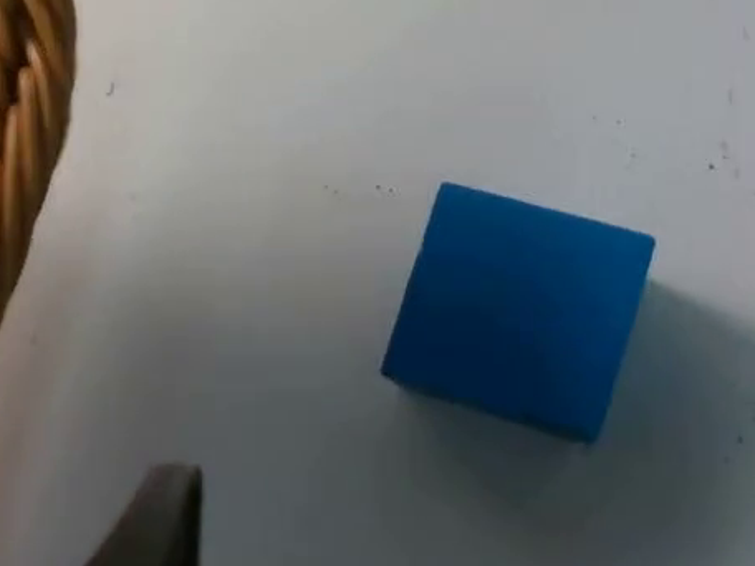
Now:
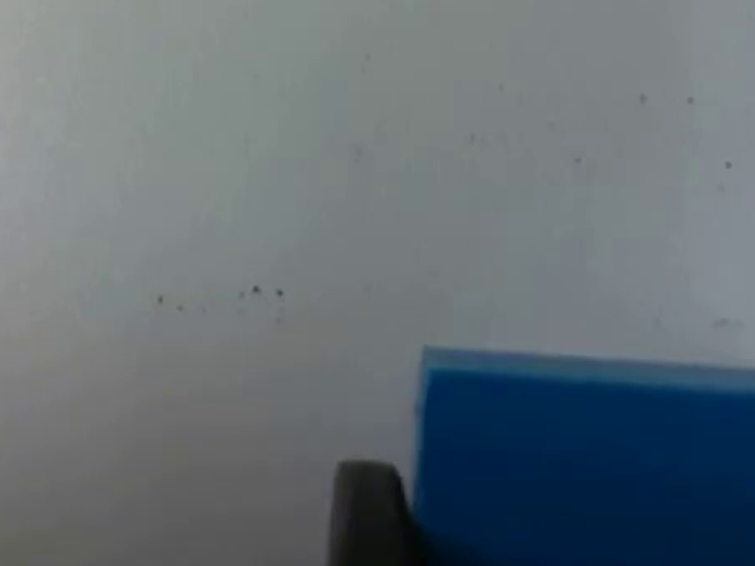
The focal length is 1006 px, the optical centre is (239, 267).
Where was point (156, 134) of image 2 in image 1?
[344, 108]
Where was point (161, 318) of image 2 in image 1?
[331, 202]
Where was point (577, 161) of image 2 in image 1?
[562, 151]
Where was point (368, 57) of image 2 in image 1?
[463, 84]
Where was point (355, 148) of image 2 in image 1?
[448, 129]
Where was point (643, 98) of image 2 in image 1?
[601, 124]
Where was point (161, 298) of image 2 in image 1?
[332, 192]
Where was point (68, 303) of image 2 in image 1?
[282, 188]
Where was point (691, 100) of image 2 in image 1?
[625, 128]
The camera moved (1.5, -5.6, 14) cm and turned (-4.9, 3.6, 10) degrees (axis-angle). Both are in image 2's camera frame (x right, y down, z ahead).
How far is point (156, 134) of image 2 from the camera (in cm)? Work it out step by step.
Match in image 1: (344, 108)
Lens distortion: small
Without the rotation = (344, 108) rotated by (4.9, -3.6, -10) degrees = (245, 9)
Shift in y = 9 - 134 = -125 px
Pixels from centre = 9 - 267 = -258 px
Depth = (focal length * move down - pixels from centre * move ahead) / shift = (1006 * (-5.6) - (-258) * 14) / (-125) = (-5633.6 - (-3612)) / (-125) = -2021.6 / (-125) = 16.2 cm
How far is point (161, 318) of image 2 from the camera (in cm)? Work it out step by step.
Match in image 1: (331, 202)
Lens distortion: small
Without the rotation = (331, 202) rotated by (4.9, -3.6, -10) degrees = (248, 106)
Shift in y = 106 - 318 = -212 px
Pixels from centre = 106 - 267 = -161 px
Depth = (focal length * move down - pixels from centre * move ahead) / shift = (1006 * (-5.6) - (-161) * 14) / (-212) = (-5633.6 - (-2254)) / (-212) = -3379.6 / (-212) = 15.9 cm
